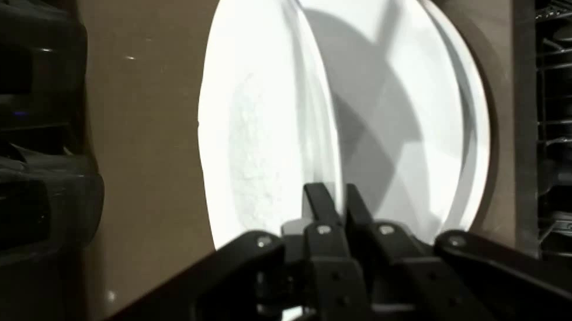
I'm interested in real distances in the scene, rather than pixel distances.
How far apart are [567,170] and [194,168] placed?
0.373m

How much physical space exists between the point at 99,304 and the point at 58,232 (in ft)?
0.409

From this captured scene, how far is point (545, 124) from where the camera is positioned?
48.6 centimetres

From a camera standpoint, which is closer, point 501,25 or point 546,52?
point 501,25

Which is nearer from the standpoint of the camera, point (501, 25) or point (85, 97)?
point (501, 25)

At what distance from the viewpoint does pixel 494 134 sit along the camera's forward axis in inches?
8.67

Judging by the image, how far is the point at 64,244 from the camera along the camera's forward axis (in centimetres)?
54.3

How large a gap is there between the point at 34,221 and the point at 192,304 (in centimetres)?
49.3

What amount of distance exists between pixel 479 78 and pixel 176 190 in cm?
30.4

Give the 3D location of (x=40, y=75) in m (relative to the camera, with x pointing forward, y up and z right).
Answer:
(0.519, 0.106, -0.307)

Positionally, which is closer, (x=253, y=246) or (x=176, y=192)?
(x=253, y=246)

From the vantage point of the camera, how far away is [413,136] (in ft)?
0.733

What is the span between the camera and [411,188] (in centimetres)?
22.7

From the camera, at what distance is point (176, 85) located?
1.353 feet

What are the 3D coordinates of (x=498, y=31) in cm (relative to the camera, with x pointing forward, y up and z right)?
(21.6, 6.2, 10.1)

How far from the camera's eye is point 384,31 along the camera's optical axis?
22.6 cm

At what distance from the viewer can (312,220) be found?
144mm
